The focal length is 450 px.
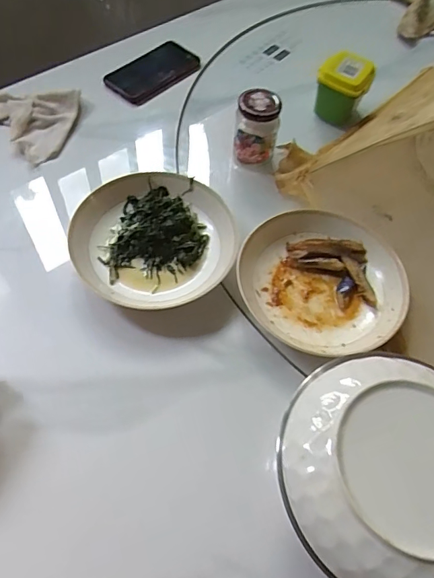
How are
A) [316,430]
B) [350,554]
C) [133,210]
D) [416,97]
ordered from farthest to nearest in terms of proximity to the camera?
[416,97]
[133,210]
[316,430]
[350,554]

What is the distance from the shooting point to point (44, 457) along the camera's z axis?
17.24 inches

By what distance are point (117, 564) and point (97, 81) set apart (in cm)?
69.3

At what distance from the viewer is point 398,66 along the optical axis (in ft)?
2.90

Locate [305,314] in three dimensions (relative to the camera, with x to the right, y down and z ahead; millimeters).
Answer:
(106, 31, 533)

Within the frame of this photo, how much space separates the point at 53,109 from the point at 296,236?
425mm

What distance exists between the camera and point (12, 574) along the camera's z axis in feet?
1.26

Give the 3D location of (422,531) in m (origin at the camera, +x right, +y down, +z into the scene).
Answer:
(0.149, 0.176, 0.325)

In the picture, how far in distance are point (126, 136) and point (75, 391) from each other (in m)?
0.41

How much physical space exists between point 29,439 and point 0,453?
28 millimetres

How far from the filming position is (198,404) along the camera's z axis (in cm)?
47.5

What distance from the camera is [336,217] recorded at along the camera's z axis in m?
0.59

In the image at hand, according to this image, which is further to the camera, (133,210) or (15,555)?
(133,210)

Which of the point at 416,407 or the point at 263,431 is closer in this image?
the point at 416,407

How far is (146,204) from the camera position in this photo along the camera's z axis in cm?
58.8

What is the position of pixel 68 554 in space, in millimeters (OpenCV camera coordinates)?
(-133, 238, 401)

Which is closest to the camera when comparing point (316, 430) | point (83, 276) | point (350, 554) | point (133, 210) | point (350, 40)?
point (350, 554)

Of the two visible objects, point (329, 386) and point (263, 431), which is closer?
point (329, 386)

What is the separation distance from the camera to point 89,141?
2.211 feet

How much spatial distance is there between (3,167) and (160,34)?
15.89 inches

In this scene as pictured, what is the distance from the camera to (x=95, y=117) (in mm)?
695

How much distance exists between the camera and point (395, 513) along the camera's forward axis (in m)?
0.33

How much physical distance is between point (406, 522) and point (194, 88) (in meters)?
0.68
